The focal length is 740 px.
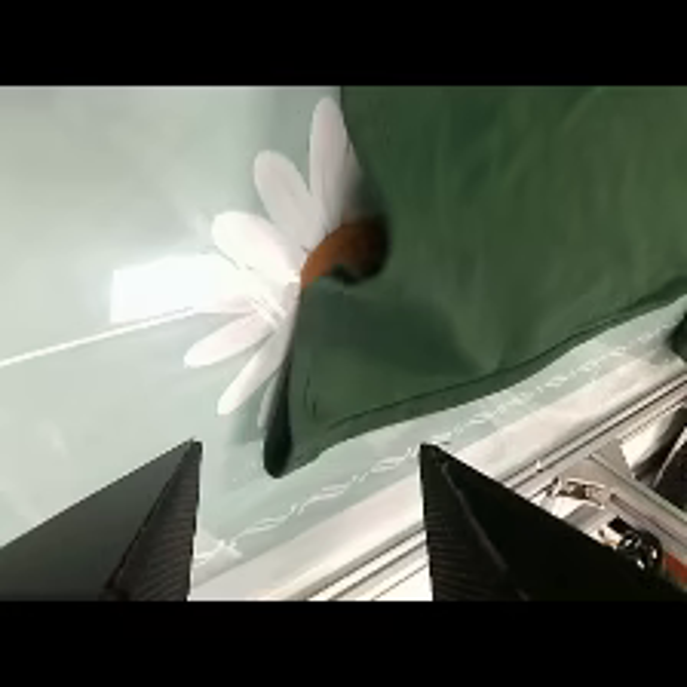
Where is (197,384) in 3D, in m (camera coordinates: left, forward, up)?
(0.039, 0.236, -0.010)

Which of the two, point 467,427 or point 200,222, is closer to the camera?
point 200,222

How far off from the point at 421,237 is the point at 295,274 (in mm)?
54

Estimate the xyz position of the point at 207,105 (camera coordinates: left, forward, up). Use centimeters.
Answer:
(2.8, 18.4, 6.3)

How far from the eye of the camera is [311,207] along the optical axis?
226 mm

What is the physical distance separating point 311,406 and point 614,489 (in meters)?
0.30

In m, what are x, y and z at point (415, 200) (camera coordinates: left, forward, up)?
(-0.033, 0.252, 0.053)

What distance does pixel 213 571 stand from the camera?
0.30 meters

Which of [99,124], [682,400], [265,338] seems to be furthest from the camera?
[682,400]

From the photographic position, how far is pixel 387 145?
0.756 feet

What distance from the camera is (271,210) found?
21.7 cm

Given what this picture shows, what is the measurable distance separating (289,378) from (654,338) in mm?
344

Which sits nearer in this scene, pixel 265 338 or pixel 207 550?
pixel 265 338

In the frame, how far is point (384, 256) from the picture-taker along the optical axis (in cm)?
25.6

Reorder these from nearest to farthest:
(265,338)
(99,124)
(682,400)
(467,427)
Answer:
(99,124) < (265,338) < (467,427) < (682,400)

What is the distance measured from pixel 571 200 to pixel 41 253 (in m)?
0.24

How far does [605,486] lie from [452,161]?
0.31m

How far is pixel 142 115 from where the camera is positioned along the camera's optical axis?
17.5cm

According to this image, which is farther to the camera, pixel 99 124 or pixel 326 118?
pixel 326 118

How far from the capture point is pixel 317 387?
10.70 inches

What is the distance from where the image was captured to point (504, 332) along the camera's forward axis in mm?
345

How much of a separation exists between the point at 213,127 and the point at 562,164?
17.5cm

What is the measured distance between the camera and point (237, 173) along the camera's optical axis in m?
0.20
